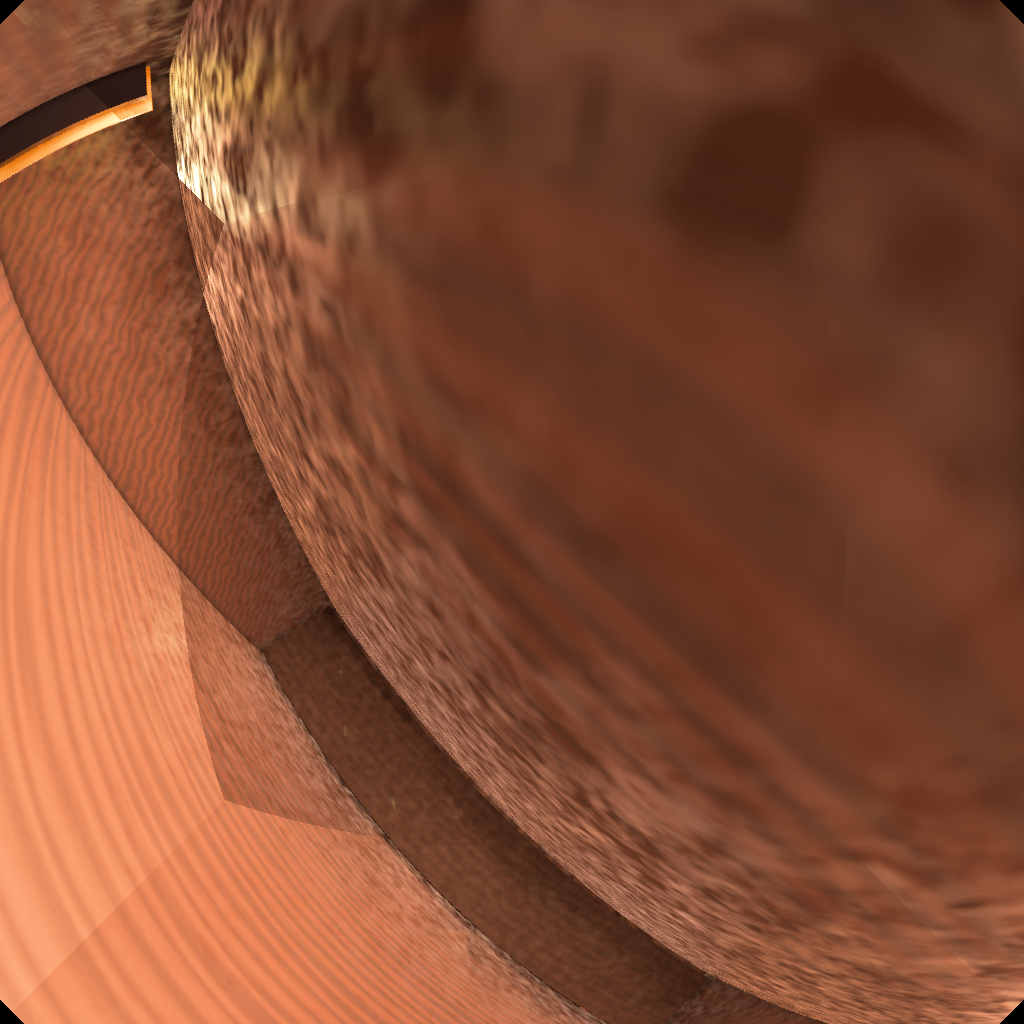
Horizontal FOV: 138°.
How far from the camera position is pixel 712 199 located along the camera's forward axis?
6.0 centimetres

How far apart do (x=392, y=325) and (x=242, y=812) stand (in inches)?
37.68

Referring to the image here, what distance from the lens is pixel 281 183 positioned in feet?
0.613

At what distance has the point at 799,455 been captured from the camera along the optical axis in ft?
0.247

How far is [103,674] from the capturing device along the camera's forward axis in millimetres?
438

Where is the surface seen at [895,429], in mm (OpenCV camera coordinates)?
(71, -15, 56)

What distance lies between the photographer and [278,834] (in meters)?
0.660

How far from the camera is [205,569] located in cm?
138.1

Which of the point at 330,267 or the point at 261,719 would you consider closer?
the point at 330,267

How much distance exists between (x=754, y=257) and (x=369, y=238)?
6.16 inches

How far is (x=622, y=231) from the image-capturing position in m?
0.078

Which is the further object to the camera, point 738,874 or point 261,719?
point 261,719

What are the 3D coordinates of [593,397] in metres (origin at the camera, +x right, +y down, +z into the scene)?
(0.022, -0.031, 0.113)

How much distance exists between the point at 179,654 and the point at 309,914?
72.4 cm

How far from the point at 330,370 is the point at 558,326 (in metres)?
0.218

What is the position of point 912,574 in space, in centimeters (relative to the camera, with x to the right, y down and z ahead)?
(8.6, 1.3, 6.2)

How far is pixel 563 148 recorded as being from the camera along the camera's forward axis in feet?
0.242

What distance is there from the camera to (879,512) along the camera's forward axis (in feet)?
0.212

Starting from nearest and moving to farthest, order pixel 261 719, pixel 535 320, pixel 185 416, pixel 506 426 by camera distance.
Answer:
pixel 535 320 < pixel 506 426 < pixel 185 416 < pixel 261 719

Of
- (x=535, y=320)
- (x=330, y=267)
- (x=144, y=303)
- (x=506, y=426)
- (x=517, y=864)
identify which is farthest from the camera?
(x=517, y=864)

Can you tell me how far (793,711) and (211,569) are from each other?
1.844m

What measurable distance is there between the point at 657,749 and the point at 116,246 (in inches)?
52.39

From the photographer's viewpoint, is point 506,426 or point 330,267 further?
point 330,267
